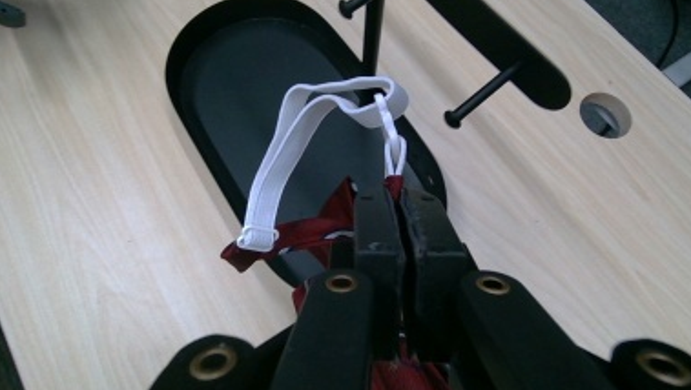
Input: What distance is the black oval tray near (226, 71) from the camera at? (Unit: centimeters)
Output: Approx. 36.6 centimeters.
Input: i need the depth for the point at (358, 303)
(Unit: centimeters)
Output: Approx. 6.6 centimeters.
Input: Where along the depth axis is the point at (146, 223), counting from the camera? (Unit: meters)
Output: Approx. 0.322 meters.
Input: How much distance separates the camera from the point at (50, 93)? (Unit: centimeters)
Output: Approx. 35.9 centimeters.
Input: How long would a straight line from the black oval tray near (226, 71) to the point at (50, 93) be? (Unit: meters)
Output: Approx. 0.160 meters.
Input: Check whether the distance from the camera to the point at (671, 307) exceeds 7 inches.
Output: Yes.
